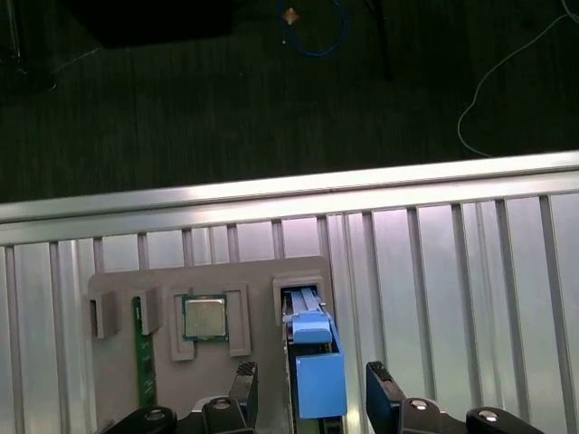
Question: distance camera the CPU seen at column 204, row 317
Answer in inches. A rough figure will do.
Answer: about 11 inches

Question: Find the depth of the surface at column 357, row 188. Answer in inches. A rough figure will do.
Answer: about 12 inches

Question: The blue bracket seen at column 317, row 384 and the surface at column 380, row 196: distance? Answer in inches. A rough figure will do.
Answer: about 8 inches

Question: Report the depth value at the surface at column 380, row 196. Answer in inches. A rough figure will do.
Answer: about 12 inches

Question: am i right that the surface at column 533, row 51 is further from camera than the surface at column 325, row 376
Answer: yes

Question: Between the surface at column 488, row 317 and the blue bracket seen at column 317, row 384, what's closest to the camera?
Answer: the blue bracket seen at column 317, row 384

